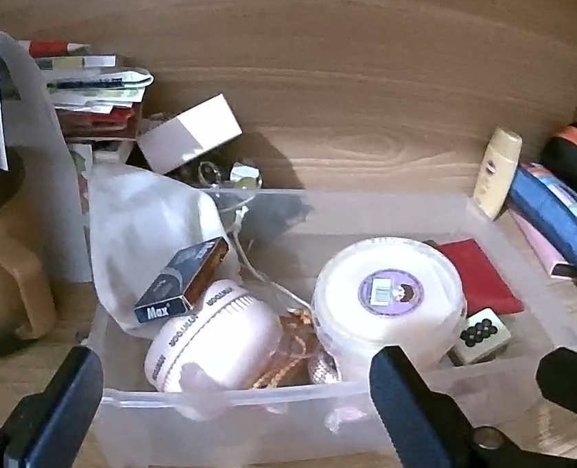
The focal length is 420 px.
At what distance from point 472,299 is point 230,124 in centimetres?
20.0

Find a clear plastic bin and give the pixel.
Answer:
(306, 436)

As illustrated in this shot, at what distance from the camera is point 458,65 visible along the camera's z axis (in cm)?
37.7

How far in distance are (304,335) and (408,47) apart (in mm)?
289

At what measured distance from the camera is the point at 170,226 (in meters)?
0.20

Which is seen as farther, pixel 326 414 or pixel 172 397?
pixel 326 414

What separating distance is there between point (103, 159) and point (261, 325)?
162 mm

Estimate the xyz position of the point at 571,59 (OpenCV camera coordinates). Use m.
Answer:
(0.347, -0.208, 0.391)

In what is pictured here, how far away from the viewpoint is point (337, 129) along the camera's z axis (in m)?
0.39

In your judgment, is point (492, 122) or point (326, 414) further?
point (492, 122)

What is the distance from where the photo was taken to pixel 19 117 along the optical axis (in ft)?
0.64

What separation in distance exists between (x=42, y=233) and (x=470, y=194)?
0.44 m

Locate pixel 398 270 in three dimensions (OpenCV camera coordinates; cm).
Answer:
(5.0, 1.6, 18.5)

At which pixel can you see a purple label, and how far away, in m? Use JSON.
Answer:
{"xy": [387, 300], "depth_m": 0.174}

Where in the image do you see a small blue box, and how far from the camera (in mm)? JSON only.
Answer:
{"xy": [178, 283], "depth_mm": 163}

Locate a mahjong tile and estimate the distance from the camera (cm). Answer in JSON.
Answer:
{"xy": [484, 336], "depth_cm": 21.1}

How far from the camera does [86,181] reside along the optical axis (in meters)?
0.25

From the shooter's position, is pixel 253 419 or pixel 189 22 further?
pixel 189 22

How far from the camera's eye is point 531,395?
0.21 metres

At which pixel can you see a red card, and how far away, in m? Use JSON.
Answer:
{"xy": [481, 271], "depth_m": 0.268}

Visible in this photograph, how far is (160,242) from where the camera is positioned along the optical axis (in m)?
0.19

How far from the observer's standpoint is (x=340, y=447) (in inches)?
7.71
